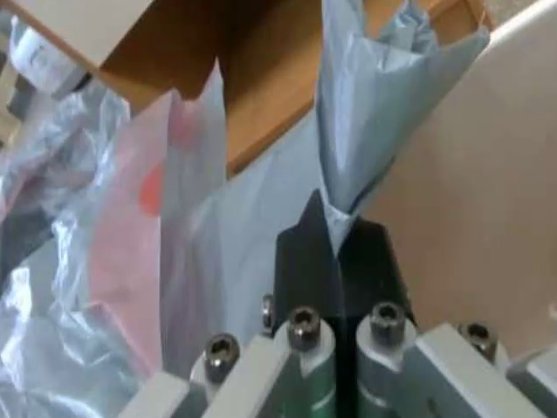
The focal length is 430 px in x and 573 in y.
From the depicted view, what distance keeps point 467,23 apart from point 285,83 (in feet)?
0.822

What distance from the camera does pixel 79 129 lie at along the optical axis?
3.524 feet

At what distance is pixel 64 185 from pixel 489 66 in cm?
94.2

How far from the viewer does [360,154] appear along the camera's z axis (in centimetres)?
11.8

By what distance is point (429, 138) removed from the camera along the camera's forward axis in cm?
23.3

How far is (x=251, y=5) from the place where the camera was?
0.746 m

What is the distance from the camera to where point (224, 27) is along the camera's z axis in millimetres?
762

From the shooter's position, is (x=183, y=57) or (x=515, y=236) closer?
(x=515, y=236)

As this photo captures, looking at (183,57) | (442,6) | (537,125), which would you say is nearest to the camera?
(537,125)

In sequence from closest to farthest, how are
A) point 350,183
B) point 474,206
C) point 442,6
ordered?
point 350,183 → point 474,206 → point 442,6

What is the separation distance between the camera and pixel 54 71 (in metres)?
1.470

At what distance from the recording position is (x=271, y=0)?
70.7 centimetres

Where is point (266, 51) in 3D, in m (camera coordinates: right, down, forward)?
(-0.018, -0.188, 0.670)

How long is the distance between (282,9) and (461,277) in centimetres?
49.3

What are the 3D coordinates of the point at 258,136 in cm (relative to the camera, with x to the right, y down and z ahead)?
(-2.8, -7.9, 61.6)

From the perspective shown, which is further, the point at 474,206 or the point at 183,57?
the point at 183,57

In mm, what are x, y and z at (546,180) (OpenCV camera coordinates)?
(163, -13, 251)

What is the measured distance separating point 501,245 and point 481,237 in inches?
0.69

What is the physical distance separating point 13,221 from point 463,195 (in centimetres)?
91.9

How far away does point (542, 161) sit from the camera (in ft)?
0.795

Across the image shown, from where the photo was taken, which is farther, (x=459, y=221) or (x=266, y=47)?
(x=266, y=47)

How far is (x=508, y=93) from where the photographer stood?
8.56 inches

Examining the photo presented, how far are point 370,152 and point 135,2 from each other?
41.1 cm
